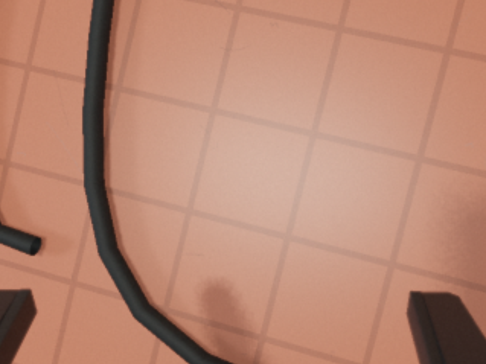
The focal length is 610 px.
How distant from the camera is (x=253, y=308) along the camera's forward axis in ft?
0.573

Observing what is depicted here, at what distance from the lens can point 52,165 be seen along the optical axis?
0.190 metres

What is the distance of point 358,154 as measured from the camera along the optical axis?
17.0 cm

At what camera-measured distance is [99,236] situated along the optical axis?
0.179m

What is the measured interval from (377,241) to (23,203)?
108mm

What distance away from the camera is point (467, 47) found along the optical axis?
6.50 inches

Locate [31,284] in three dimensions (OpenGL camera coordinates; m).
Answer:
(-0.065, -0.032, -0.190)

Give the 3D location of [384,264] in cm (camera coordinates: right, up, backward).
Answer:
(4.0, -2.3, -16.7)

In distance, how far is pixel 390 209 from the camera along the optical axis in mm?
168

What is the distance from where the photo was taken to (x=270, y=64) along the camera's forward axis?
177 mm

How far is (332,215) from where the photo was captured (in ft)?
0.561

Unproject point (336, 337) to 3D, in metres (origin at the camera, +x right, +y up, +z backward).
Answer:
(0.026, -0.044, -0.169)

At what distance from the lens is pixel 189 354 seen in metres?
0.172
